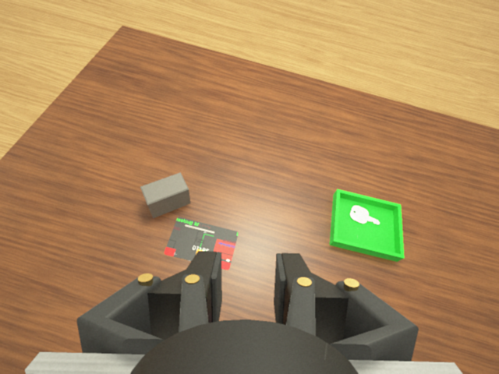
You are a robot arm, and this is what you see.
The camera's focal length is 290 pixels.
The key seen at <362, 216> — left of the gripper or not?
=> no
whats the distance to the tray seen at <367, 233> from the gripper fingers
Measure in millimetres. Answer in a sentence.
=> The tray seen at <367, 233> is located 342 millimetres from the end effector's fingertips.
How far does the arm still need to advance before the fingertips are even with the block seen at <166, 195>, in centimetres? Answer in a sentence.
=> Measured along the approach axis, the fingertips are short of the block seen at <166, 195> by 24.4 centimetres.
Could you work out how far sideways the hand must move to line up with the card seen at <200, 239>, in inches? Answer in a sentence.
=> To be in line with the card seen at <200, 239>, the fingertips should slide 2.6 inches left.
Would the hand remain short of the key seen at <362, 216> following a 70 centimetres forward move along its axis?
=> no
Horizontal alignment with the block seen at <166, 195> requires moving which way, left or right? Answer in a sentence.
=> From the hand's current position, the block seen at <166, 195> is to the left.
